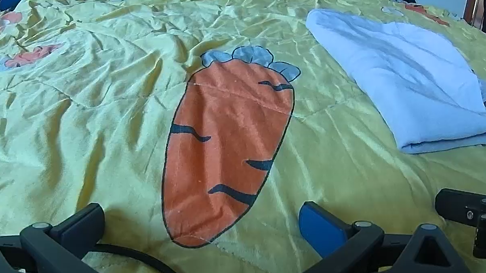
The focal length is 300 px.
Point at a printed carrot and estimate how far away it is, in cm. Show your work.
Location: (229, 144)
Edge pixels: (170, 126), (271, 167)
Size in the image = sqrt((271 - 170)^2 + (167 - 126)^2) = 109 px
True size ≈ 7.2 cm
Distance = focal length * true size / size in the image = 300 * 7.2 / 109 = 19.8 cm
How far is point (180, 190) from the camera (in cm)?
16.1
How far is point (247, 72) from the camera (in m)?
0.270
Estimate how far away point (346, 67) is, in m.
0.264
